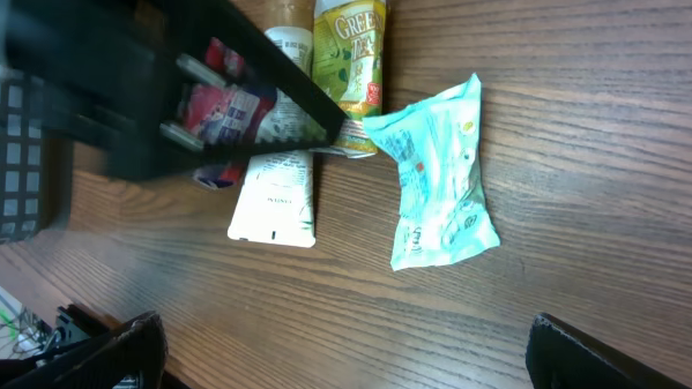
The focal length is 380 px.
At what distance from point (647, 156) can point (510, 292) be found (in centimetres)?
12.2

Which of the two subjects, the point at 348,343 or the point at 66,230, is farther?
the point at 66,230

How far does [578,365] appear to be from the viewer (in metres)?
0.074

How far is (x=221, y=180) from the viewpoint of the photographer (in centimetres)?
37.3

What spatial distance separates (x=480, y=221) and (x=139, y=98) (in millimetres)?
216

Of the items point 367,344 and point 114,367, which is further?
point 367,344

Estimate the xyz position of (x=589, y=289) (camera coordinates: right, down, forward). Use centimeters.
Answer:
(15.9, 6.2, 24.3)

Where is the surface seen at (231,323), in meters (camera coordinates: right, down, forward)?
(-0.122, 0.138, 0.396)

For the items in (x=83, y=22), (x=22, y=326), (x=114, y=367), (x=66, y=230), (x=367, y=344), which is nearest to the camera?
(x=114, y=367)

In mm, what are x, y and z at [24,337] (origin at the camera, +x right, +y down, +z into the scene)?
(-2176, 971, 2498)

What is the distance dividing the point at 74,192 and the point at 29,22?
0.518 meters

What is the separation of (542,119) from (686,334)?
15.4 cm

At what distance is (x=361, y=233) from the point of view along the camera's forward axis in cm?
32.3

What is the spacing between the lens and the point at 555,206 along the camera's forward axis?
253 millimetres

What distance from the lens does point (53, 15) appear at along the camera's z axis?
129mm

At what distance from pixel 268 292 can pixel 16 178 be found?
0.407m

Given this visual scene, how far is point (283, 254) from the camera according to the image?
363 millimetres

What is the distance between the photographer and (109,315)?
0.508m

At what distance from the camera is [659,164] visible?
0.744 ft

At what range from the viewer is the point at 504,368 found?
0.877 ft

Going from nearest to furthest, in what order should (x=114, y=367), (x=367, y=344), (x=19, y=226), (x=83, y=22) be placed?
(x=114, y=367) → (x=83, y=22) → (x=367, y=344) → (x=19, y=226)

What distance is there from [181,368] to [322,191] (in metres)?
0.285

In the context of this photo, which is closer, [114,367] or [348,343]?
[114,367]
